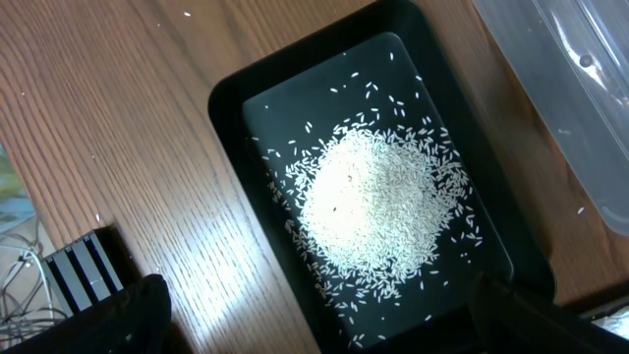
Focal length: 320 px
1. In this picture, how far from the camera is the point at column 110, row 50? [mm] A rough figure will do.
roughly 301 mm
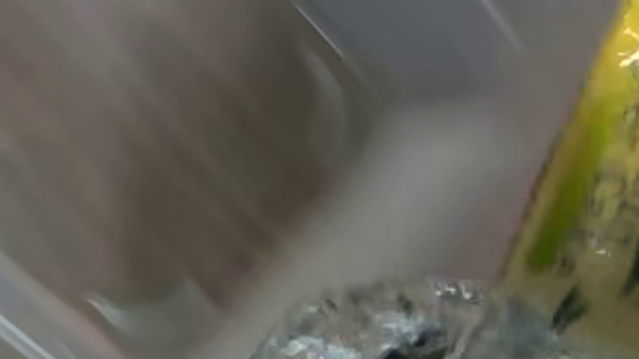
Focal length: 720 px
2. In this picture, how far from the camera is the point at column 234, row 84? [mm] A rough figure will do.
roughly 213 mm
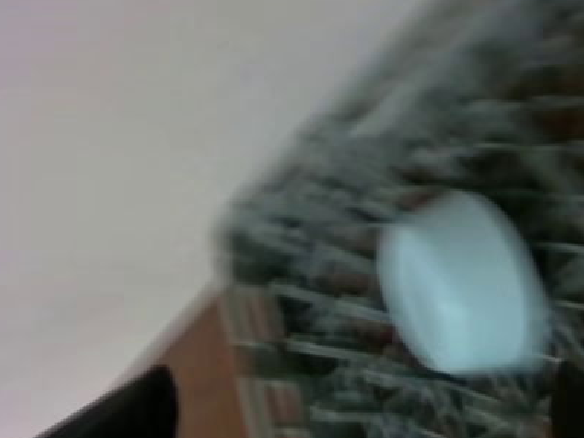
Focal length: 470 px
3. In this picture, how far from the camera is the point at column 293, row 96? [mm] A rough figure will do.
roughly 452 mm
